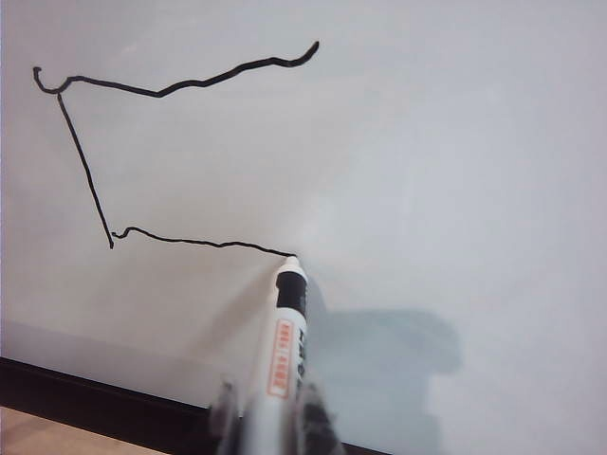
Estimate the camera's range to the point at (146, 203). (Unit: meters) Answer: 0.204 meters.
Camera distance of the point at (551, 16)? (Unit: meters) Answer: Maybe 0.113 meters.
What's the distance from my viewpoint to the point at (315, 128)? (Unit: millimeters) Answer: I'd estimate 154 millimeters.
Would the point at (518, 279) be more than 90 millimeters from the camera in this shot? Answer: Yes
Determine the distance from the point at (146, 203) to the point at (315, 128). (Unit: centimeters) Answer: I'd say 9.7 centimeters.
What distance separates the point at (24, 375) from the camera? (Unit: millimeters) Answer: About 367 millimeters from the camera.
